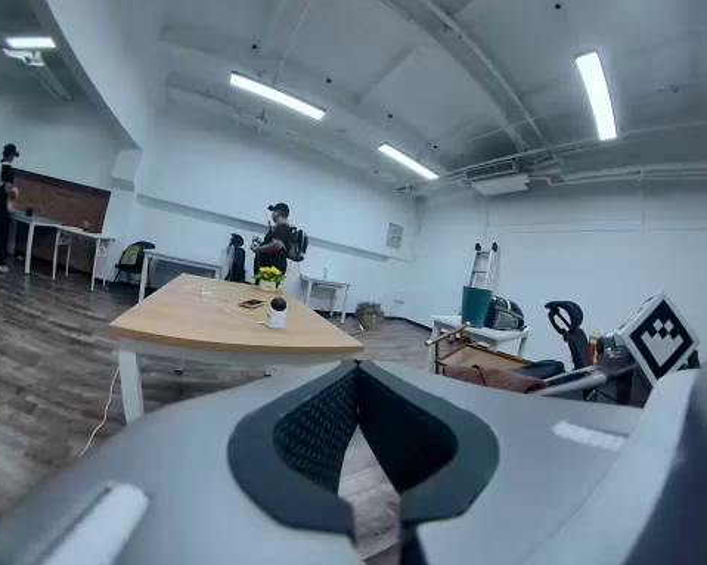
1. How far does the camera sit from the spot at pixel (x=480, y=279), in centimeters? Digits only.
370.7
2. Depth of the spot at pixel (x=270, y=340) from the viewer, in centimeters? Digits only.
68.7
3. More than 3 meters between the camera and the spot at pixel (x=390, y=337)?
yes
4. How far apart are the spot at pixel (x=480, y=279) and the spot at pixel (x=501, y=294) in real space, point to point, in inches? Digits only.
18.3
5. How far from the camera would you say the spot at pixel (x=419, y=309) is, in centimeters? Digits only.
477.9
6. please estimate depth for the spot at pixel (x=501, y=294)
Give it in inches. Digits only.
133.2
